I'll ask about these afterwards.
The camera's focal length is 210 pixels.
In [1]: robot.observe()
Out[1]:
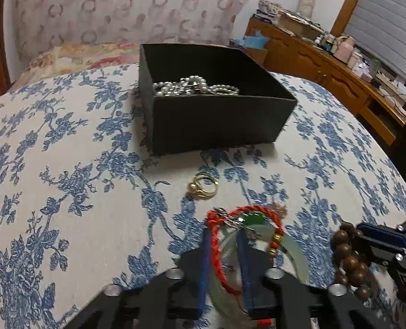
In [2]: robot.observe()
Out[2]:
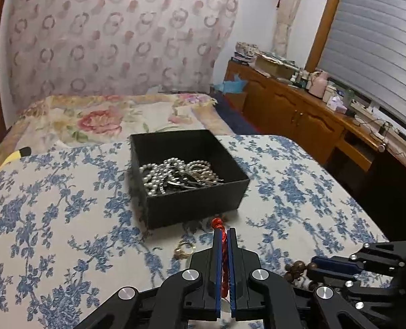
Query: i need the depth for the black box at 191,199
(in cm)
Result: 22.3 cm
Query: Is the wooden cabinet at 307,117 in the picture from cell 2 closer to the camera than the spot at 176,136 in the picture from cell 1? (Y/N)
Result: N
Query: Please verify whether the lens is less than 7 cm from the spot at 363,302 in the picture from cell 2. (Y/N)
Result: N
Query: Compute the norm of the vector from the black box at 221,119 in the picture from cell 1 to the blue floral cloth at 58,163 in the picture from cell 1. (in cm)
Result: 14.4 cm
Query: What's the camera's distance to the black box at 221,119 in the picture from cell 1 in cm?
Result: 15.8 cm
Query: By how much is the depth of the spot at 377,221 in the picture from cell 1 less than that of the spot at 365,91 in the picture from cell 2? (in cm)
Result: 109.0 cm
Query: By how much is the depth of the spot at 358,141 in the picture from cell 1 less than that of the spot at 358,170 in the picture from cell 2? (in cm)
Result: 100.3 cm
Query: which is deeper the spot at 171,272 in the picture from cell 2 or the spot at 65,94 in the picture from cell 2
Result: The spot at 65,94 in the picture from cell 2
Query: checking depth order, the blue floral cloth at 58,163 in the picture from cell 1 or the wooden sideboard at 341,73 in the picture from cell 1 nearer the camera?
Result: The blue floral cloth
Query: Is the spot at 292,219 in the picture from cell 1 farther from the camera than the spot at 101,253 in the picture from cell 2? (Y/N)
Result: N
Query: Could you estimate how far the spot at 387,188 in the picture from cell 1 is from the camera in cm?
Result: 21.2 cm
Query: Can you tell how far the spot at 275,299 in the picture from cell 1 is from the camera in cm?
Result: 6.0 cm
